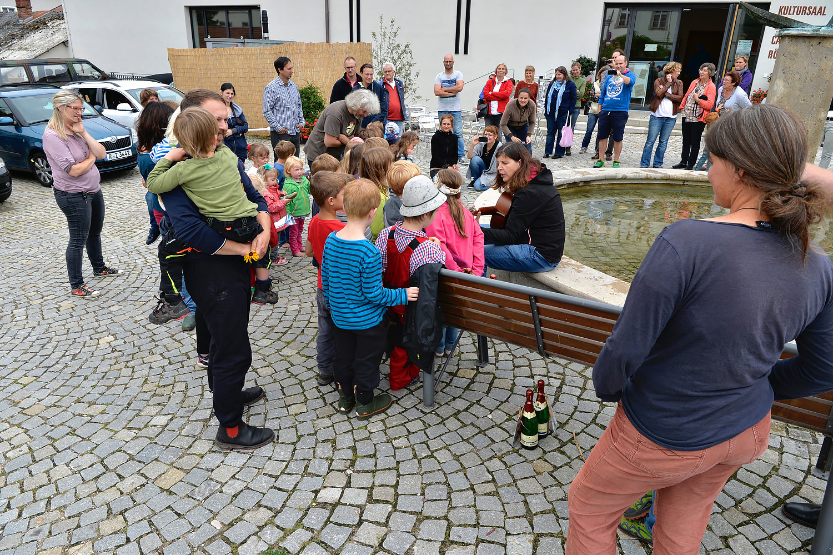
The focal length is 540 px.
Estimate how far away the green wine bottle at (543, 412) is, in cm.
335.2
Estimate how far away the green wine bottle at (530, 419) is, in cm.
331.6
